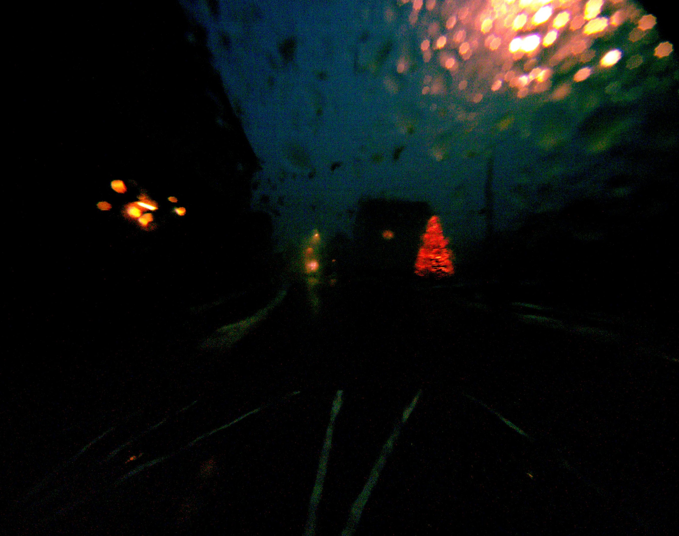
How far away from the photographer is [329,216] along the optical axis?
13.9 m

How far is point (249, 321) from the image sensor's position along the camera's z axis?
703 centimetres

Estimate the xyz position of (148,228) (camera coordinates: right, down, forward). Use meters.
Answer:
(-5.32, -1.18, 6.60)

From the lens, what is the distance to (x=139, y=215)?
6309mm

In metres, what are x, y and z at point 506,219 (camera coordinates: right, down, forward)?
(0.86, -0.27, 1.24)

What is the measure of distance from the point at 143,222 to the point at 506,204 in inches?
318

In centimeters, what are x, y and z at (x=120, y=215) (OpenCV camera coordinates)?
(-523, -132, 566)

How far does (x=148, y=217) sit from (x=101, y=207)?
1.31 m

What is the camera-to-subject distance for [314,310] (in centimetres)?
924

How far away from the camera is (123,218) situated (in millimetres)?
5762

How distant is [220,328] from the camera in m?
6.21

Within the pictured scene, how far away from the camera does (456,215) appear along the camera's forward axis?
1360 millimetres

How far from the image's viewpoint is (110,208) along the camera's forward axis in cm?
538

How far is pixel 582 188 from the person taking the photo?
9540mm
